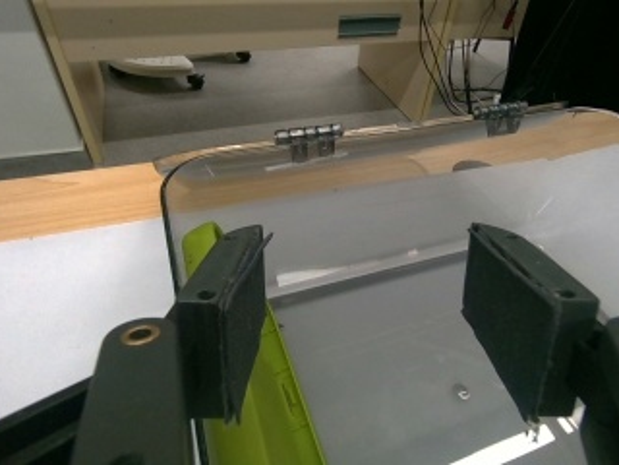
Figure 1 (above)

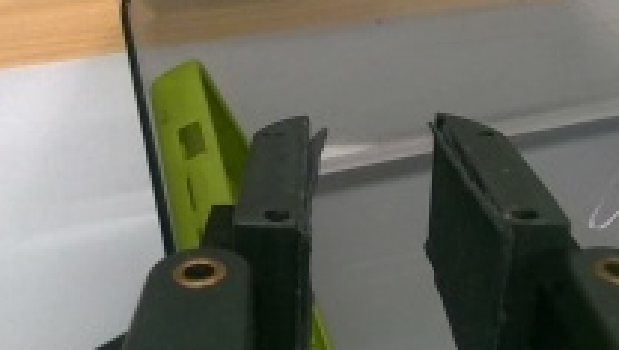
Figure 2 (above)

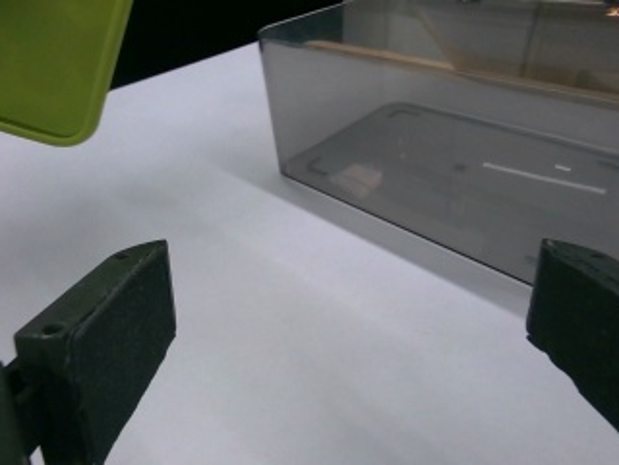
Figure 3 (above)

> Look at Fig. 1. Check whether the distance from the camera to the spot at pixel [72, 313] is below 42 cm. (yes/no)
Yes.
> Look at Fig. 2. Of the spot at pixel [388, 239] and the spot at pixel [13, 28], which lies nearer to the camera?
It looks like the spot at pixel [388, 239] is nearer.
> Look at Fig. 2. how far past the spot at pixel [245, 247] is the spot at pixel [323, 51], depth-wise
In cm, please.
Roughly 12.2 cm farther from the camera.
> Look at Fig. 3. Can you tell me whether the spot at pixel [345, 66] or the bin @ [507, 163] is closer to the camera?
The bin @ [507, 163].
